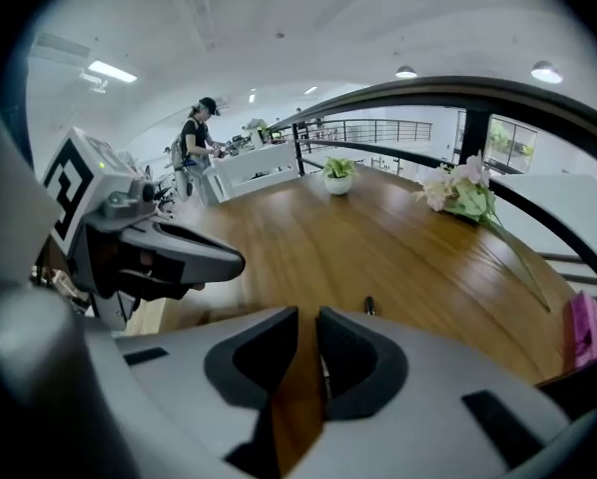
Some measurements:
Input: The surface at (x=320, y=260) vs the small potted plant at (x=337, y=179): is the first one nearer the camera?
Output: Yes
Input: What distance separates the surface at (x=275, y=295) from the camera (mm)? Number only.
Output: 170
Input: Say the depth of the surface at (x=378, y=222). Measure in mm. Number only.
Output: 230
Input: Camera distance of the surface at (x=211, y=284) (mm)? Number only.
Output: 199
